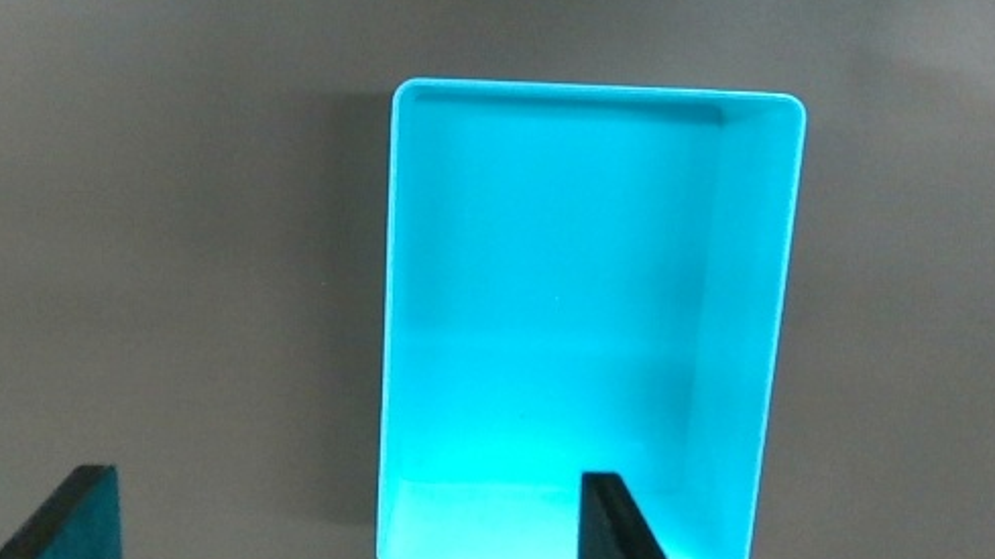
Sideways, where's the box at pixel (591, 238) compared to the fingertips, in centimetres? Reply in plain English.

14.7 centimetres to the right to line up with the box at pixel (591, 238).

Question for the scene: gripper goes 76 centimetres ahead in its facing direction — is the box at pixel (591, 238) still beyond it? (Y/N)

N

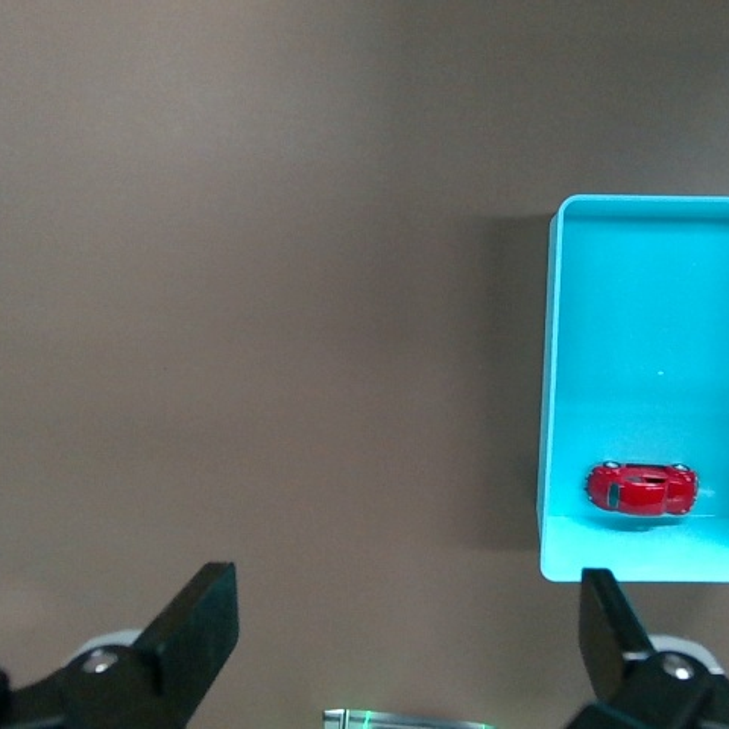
Sideways, where's the toy at pixel (638, 489) compared to the fingertips, in centimetres? Reply in plain English.

18.5 centimetres to the right to line up with the toy at pixel (638, 489).

Question for the scene: gripper goes 70 centimetres ahead in its facing direction — is the toy at pixel (638, 489) still beyond it? (Y/N)

N

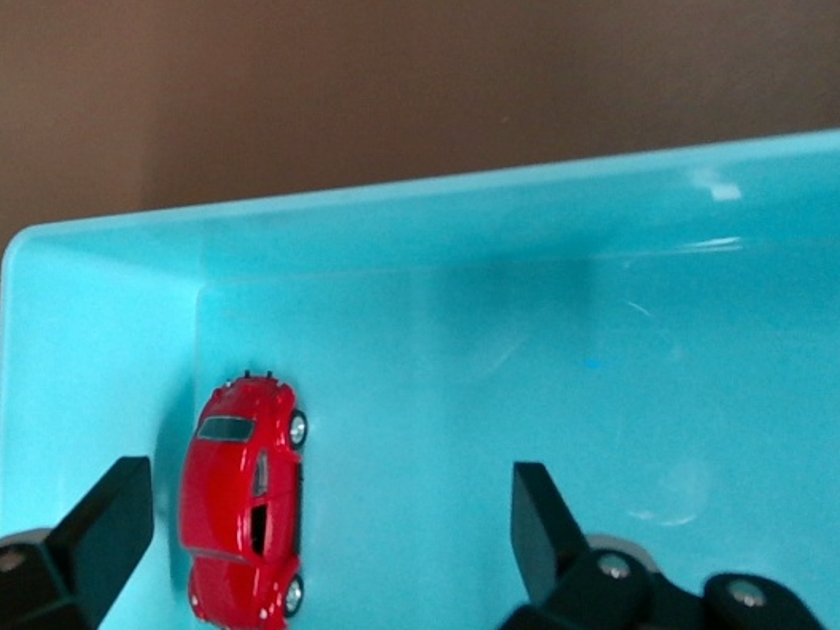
Sideways, where's the toy at pixel (241, 487) compared to the fingertips, in centimetres? Reply in plain English.

4.6 centimetres to the left to line up with the toy at pixel (241, 487).

Question for the scene: gripper goes 3.8 centimetres ahead in its facing direction — is the toy at pixel (241, 487) still beyond it? (Y/N)

Y

